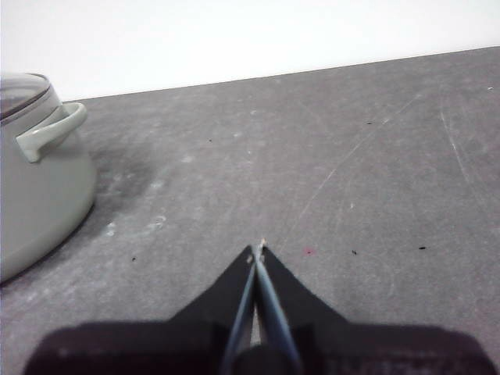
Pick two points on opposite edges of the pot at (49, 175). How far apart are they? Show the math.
Real size ≈ 16.8 cm
Opposite edges: (48, 80), (48, 251)
Apparent size = 251 − 80 = 171 px
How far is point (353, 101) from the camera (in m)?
0.556
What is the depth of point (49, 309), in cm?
28.4
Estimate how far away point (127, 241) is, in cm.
34.6
